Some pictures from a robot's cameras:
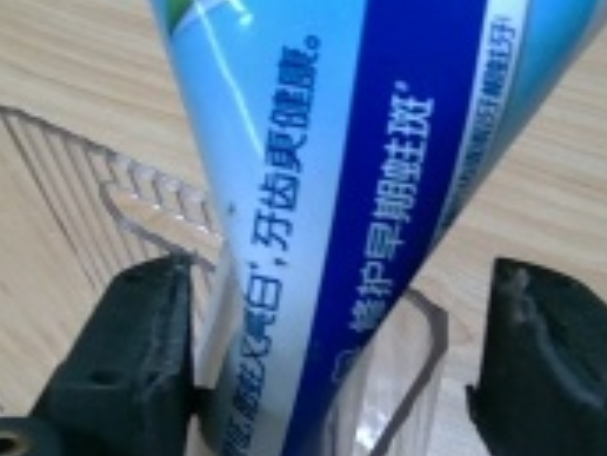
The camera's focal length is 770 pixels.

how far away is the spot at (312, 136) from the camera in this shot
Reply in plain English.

Maybe 65mm.

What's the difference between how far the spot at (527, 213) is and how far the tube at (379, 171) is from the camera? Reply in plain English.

Close to 207mm.

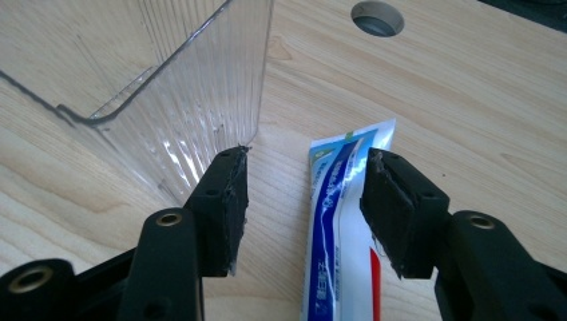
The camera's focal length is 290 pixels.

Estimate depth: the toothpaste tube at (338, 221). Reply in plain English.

142mm from the camera.

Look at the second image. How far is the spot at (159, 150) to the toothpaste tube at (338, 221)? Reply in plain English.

Just about 87mm.

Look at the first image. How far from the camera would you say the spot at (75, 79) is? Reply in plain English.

I'd estimate 353mm.

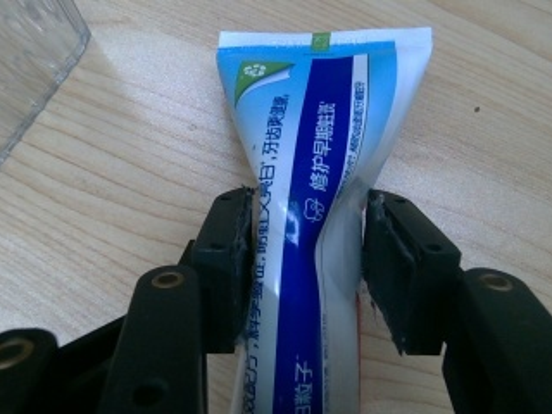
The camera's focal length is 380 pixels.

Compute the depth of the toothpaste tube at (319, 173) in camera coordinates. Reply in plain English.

The depth is 85mm.

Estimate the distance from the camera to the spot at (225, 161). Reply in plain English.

The camera is 118mm from the spot at (225, 161).

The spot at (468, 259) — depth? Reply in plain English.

I'd say 118mm.

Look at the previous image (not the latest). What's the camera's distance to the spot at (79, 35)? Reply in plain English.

Estimated at 199mm.

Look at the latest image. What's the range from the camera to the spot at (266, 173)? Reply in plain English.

About 86mm from the camera.

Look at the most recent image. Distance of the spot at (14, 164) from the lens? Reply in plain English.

The camera is 113mm from the spot at (14, 164).

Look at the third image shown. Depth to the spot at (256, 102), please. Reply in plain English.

Looks like 91mm.

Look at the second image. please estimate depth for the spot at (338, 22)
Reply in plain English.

The spot at (338, 22) sits about 259mm away.

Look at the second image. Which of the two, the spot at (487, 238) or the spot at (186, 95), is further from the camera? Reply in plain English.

The spot at (186, 95) is deeper.

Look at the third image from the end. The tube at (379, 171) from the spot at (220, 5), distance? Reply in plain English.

It's about 19mm.

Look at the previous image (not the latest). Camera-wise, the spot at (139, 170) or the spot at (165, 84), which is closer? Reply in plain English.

The spot at (165, 84) is in front.

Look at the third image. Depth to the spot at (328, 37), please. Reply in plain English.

Depth: 101mm.

